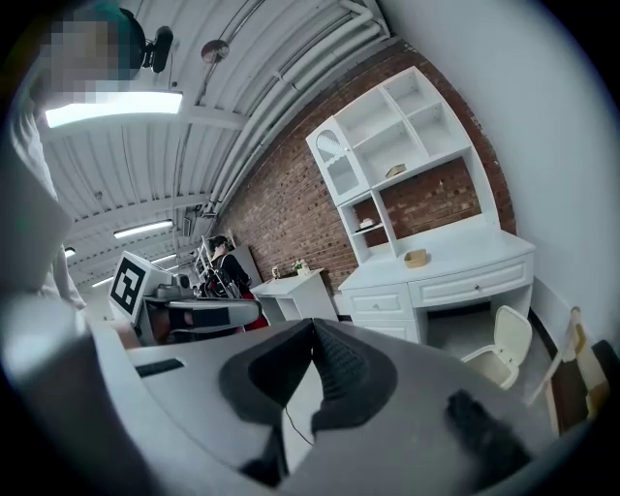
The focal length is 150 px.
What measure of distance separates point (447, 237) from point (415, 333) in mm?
708

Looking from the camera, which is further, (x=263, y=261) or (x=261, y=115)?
(x=263, y=261)

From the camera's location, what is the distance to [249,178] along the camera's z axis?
2.252 metres

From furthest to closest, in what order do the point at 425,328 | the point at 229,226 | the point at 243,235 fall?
the point at 229,226, the point at 243,235, the point at 425,328

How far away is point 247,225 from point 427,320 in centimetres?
299.8

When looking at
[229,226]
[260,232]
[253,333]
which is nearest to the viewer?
[253,333]

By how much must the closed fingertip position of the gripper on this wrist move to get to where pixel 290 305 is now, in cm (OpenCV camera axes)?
(-22.0, 58.4, 138.6)

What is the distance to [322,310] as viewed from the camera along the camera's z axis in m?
1.595

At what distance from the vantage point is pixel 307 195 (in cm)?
166.3

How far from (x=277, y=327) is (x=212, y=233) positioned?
16.305 ft

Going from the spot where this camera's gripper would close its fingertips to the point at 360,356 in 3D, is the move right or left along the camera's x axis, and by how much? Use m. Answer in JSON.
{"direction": "right", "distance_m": 0.029}

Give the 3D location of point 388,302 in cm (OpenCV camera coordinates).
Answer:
(41.5, 30.1, 69.7)

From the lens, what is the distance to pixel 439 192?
89.2cm

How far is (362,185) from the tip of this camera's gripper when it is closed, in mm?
1042

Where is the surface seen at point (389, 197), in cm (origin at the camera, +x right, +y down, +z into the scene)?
(68.6, -43.1, 114.5)

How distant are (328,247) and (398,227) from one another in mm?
782

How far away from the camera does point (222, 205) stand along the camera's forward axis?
9.686ft

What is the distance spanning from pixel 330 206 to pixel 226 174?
184.6 centimetres

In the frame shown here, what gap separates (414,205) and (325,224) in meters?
0.902

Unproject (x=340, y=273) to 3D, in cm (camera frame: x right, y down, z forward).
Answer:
(34.2, 31.8, 166.4)

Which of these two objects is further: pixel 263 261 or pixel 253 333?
pixel 263 261

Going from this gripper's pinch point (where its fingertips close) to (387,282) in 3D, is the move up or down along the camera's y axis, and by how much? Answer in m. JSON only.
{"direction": "down", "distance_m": 0.131}

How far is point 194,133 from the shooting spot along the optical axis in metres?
1.322

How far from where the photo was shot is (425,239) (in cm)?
97.6

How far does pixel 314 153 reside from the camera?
110.5 centimetres

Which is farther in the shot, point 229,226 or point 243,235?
point 229,226

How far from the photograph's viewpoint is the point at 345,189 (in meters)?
1.060
